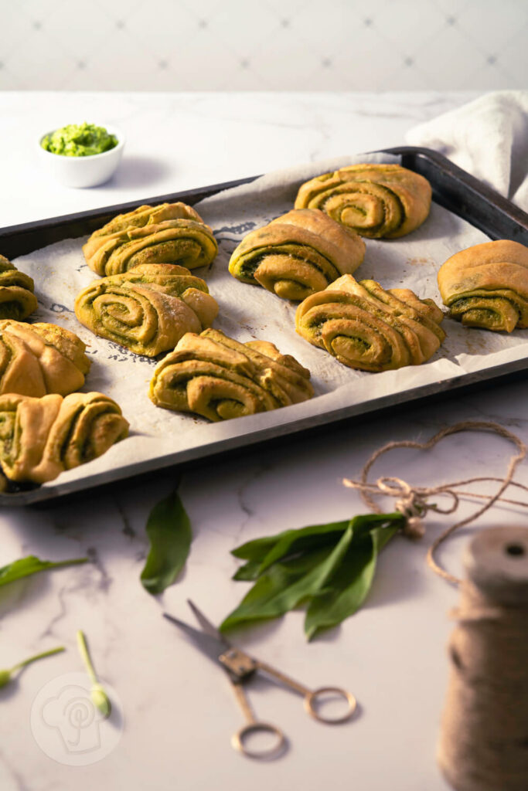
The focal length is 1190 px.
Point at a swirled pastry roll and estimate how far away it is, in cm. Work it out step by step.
Location: (228, 377)
Edge pixels: (154, 375), (308, 379)
Apparent size = √((308 − 154)² + (379 − 375)²) = 154 px
Physical size ≈ 10.6 cm
Depth = focal length × physical size ÷ apparent size = 1190 × 10.6 ÷ 154 = 81.9 cm
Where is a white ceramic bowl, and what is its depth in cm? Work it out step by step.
Location: (83, 164)
Edge pixels: (44, 168), (120, 157)
Apparent size = √((120 − 44)² + (168 − 157)²) = 77 px
Physical size ≈ 7.2 cm
Depth = focal length × physical size ÷ apparent size = 1190 × 7.2 ÷ 77 = 111.3 cm
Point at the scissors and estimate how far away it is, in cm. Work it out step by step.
Location: (243, 672)
Edge pixels: (165, 612), (337, 723)
Apparent size = √((337 − 165)² + (723 − 612)²) = 205 px
Physical size ≈ 10.5 cm
Depth = focal length × physical size ÷ apparent size = 1190 × 10.5 ÷ 205 = 61.0 cm
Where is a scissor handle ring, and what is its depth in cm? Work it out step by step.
Location: (328, 690)
Edge pixels: (304, 702), (355, 706)
Apparent size = √((355 − 304)² + (706 − 702)²) = 51 px
Physical size ≈ 2.6 cm
Depth = focal length × physical size ÷ apparent size = 1190 × 2.6 ÷ 51 = 60.7 cm
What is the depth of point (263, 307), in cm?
95.4
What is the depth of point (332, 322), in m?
0.880
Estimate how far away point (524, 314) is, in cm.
90.2
